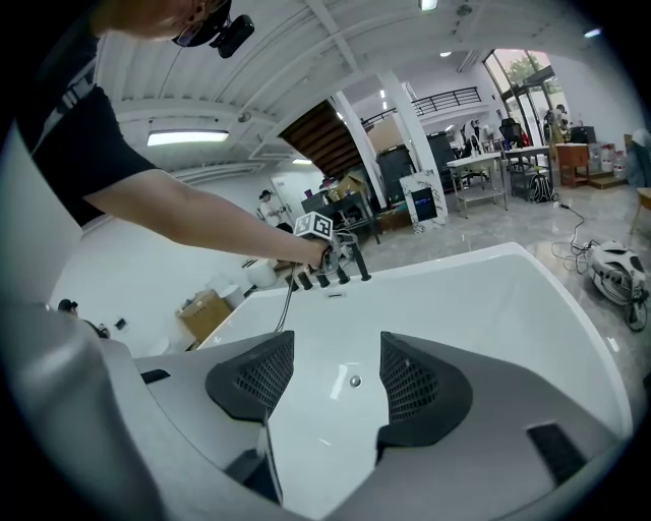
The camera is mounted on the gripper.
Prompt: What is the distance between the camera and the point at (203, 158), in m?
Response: In this image, the depth of the point at (203, 158) is roughly 2.177 metres.

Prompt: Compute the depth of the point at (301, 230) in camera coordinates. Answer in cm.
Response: In this image, the depth of the point at (301, 230) is roughly 39.2 centimetres.

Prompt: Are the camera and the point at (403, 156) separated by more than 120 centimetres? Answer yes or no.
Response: Yes.

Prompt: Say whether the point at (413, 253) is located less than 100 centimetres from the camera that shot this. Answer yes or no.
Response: No.

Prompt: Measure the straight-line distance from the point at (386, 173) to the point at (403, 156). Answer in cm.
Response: The distance from the point at (386, 173) to the point at (403, 156) is 42.3 centimetres.

